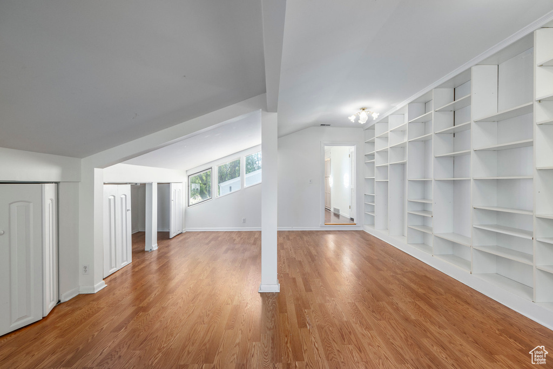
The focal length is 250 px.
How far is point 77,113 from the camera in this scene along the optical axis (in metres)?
1.92

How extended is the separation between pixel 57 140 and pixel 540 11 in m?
4.19

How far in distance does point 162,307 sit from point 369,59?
3416mm

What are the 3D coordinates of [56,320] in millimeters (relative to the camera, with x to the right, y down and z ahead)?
(-1981, 1220, 2283)

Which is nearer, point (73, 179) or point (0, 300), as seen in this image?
point (0, 300)

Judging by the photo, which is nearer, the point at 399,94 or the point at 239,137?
the point at 399,94

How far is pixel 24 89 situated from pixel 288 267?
3330mm

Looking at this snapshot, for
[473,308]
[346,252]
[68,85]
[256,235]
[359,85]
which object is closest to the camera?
[68,85]

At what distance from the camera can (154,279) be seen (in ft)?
10.7

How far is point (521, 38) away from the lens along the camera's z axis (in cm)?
236

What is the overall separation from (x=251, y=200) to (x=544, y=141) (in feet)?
17.7

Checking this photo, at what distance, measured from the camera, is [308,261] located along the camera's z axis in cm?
401

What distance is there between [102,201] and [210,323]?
200 centimetres

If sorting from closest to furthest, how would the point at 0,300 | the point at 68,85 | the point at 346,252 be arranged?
the point at 68,85
the point at 0,300
the point at 346,252

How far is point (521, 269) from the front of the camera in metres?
2.70

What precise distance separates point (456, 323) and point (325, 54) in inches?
107

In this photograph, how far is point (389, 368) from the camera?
5.49ft

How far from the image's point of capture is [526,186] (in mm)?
2686

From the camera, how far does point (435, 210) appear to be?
373cm

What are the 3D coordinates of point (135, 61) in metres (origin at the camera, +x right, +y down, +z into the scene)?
(-0.87, -0.76, 1.56)

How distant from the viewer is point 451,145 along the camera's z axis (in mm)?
3736

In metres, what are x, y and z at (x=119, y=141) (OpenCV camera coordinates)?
(-1.74, -0.47, 2.81)

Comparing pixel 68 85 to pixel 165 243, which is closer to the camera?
pixel 68 85
